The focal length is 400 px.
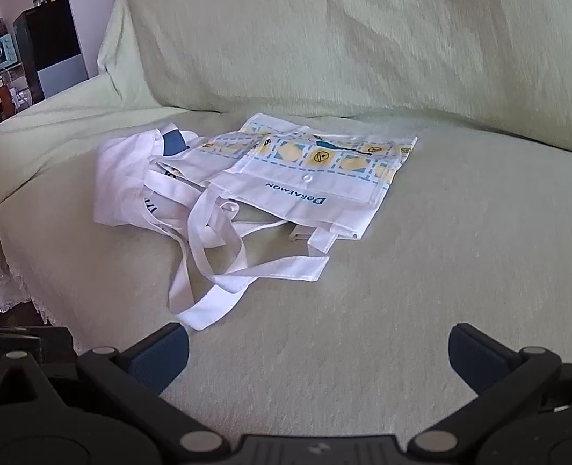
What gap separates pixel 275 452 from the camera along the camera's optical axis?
0.180 ft

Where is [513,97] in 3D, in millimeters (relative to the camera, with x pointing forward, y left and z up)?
(509, -341, 206)

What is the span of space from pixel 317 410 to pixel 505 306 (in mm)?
166

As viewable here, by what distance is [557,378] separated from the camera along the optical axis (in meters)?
0.071

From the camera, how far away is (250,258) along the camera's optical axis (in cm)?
40.1

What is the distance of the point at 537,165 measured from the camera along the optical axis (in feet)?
1.459

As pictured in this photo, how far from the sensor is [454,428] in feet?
0.188

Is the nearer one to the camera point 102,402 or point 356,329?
point 102,402

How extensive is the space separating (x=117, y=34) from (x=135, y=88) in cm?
19.9

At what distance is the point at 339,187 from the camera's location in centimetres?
44.7

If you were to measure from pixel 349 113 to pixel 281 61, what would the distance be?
170 mm

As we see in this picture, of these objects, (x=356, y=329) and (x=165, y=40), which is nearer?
(x=356, y=329)

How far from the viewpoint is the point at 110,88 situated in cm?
106.2

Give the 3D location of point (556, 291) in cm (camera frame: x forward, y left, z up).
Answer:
(27.6, -22.3, -5.1)

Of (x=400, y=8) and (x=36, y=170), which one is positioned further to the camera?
(x=36, y=170)

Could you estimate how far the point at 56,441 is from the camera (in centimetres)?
5.1

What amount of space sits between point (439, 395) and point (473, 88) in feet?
1.638

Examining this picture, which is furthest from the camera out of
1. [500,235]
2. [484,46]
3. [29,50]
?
[29,50]

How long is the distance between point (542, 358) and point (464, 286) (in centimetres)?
24.4

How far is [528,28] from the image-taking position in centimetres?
43.3

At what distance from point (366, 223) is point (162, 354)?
31.5cm

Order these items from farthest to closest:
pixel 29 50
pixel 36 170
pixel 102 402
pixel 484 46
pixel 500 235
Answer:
1. pixel 29 50
2. pixel 36 170
3. pixel 484 46
4. pixel 500 235
5. pixel 102 402

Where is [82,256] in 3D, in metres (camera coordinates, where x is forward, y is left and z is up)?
(0.480, 0.268, -0.032)
